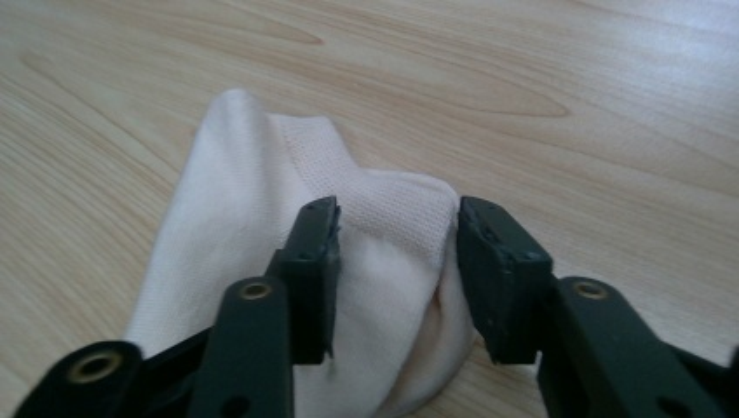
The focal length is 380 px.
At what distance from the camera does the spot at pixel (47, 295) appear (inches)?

~5.1 inches

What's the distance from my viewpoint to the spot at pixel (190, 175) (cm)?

~11.2 centimeters

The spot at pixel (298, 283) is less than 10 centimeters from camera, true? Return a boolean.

true

